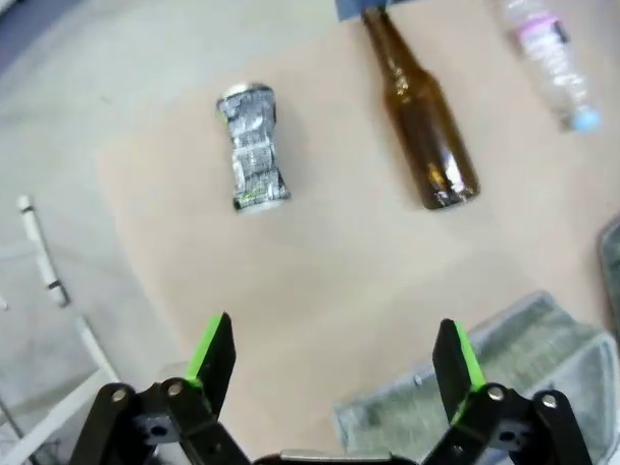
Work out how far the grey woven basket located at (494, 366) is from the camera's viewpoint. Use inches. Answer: The camera is 12.1in from the grey woven basket located at (494, 366).
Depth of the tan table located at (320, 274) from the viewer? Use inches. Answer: Close to 14.0in.
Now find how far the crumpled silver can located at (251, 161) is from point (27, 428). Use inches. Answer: About 86.1in, straight-line.
